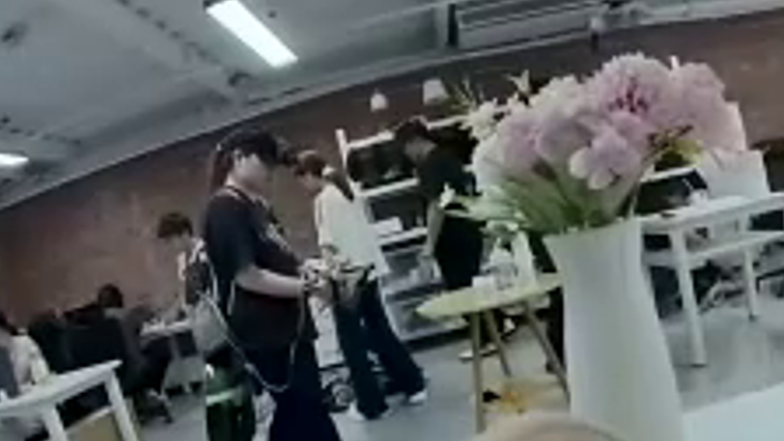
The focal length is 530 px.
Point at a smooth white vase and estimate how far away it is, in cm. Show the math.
Location: (614, 341)
Opposite edges: (564, 366), (668, 349)
Apparent span = √((668 - 564)² + (366 - 349)²) = 105 px
Physical span ≈ 8.2 cm
Depth = focal length · physical span / apparent span = 530 · 8.2 / 105 = 41.4 cm
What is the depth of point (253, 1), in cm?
334.6
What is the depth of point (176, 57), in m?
3.565
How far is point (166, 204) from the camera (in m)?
4.716
